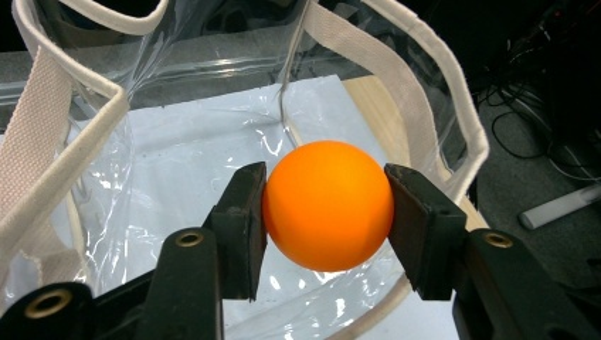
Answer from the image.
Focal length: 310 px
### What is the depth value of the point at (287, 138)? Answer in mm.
approx. 383 millimetres

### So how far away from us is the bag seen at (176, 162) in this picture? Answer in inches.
approx. 13.3 inches

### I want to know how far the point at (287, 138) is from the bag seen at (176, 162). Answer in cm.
approx. 13.1 centimetres

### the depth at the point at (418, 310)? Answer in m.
approx. 0.314 metres

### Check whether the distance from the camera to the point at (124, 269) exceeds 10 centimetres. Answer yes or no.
yes

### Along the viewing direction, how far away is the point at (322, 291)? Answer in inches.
approx. 12.0 inches

